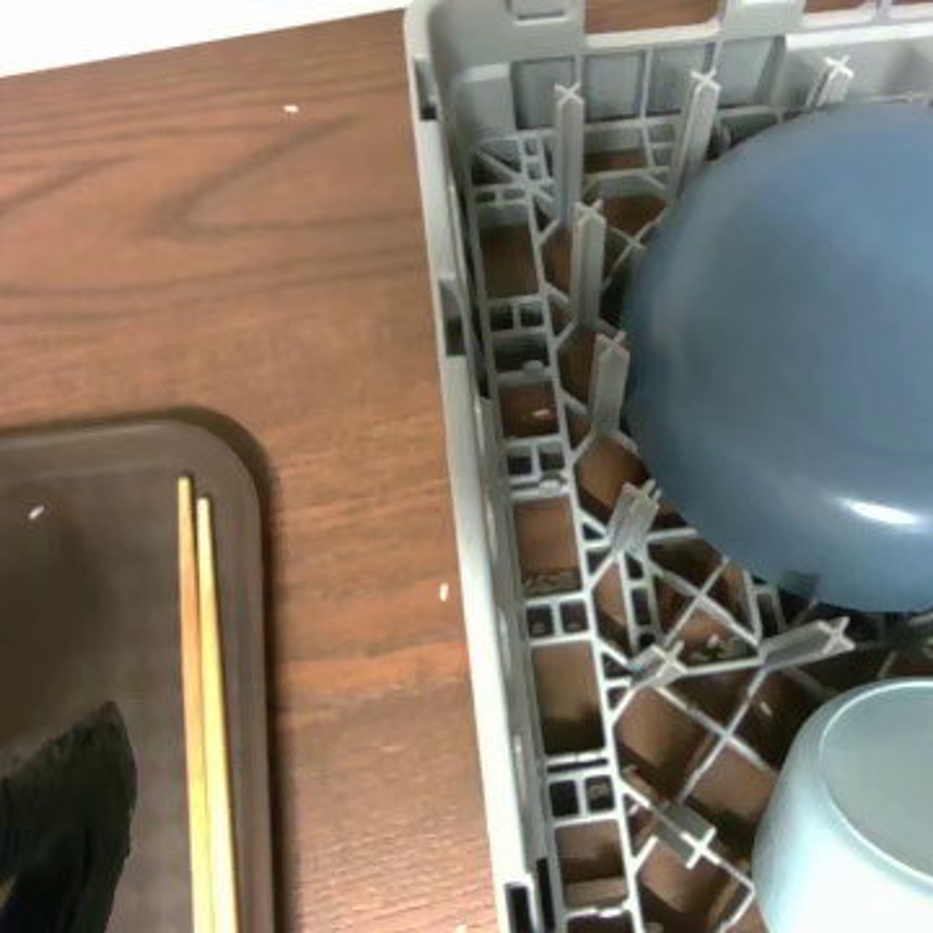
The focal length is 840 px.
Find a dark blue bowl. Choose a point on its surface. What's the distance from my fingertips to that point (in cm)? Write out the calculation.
Where the fingertips would meet: pixel (571, 771), depth ≈ 9.5 cm
Dark blue bowl: pixel (895, 320), depth ≈ 28.1 cm
Ahead = object depth − fingertip depth = 28.1 − 9.5 = 18.6 cm
Right of the fingertips ≈ 10.8 cm
Down from the fingertips ≈ -8.3 cm
Straight-line distance = √(ahead² + right² + down²) = √(18.6² + 10.8² + (-8.3)²) = 23.1 cm
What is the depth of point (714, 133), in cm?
40.4
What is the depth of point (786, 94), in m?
0.402
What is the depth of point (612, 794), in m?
0.315
